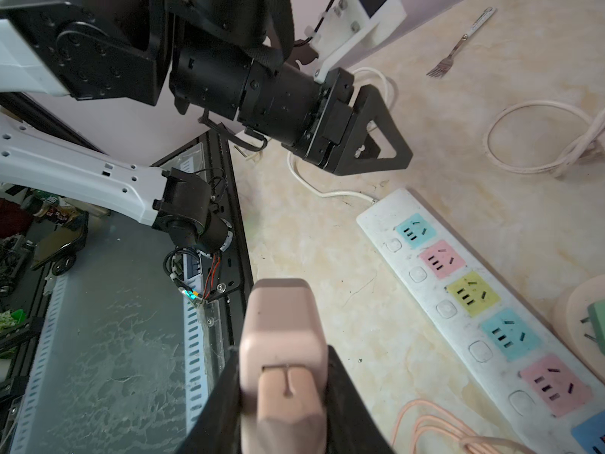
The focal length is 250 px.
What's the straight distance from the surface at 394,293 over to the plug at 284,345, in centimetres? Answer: I get 29.2 cm.
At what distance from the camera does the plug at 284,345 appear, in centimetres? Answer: About 7.3 cm.
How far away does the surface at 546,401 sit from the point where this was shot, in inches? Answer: Maybe 9.3 in.
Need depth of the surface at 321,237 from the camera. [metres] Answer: The camera is 0.400 m from the surface at 321,237.
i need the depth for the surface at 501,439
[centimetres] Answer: Maybe 25.2 cm.
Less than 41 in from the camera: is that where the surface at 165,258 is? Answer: Yes
